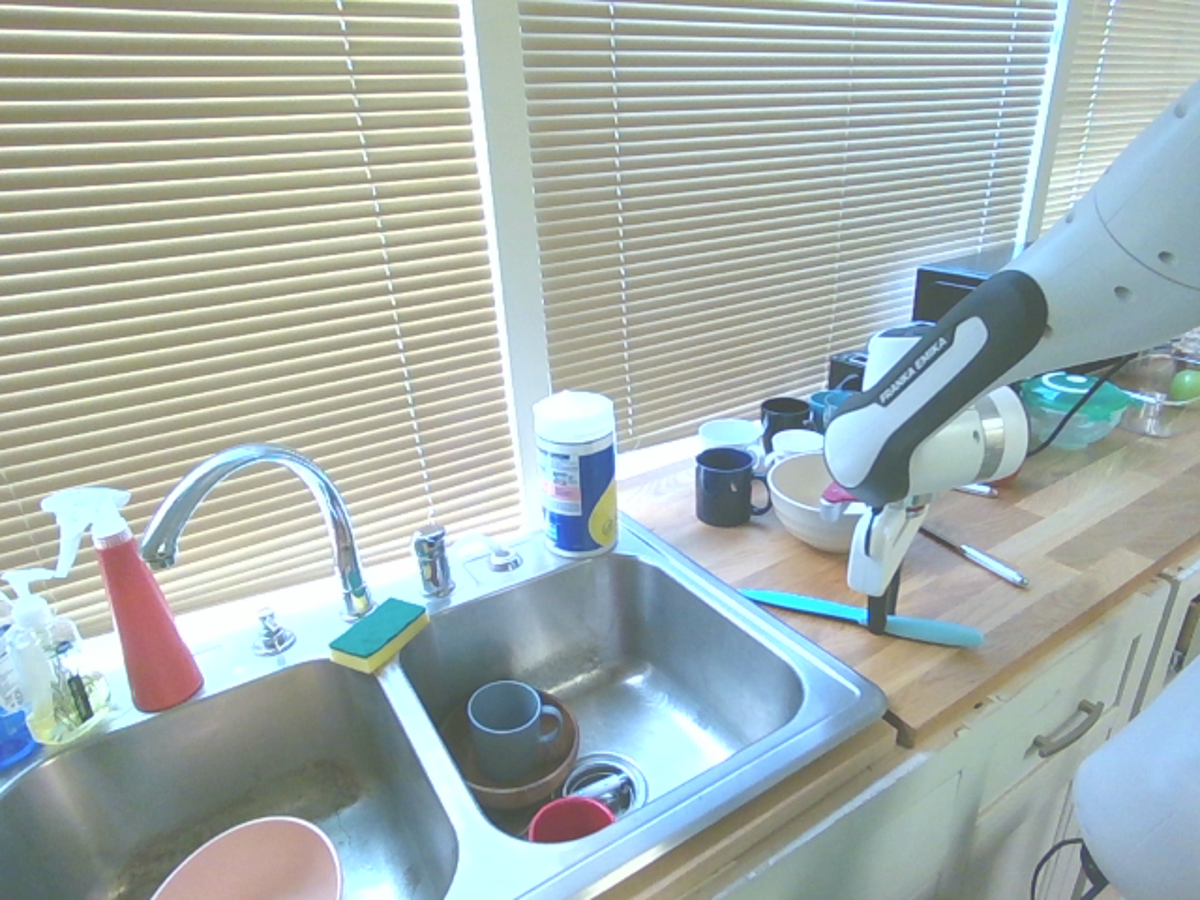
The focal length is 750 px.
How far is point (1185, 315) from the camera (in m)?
0.453
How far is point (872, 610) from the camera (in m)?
0.842
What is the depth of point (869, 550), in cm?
73.3
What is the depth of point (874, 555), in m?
0.734
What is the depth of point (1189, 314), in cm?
45.2
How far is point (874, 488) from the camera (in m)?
0.631
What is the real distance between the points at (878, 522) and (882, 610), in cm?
14.6
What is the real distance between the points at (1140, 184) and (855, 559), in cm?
41.7
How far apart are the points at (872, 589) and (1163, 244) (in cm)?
41.3
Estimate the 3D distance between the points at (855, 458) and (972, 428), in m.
0.102
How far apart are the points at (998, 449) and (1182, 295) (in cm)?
21.9
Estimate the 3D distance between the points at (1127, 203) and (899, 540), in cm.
41.9
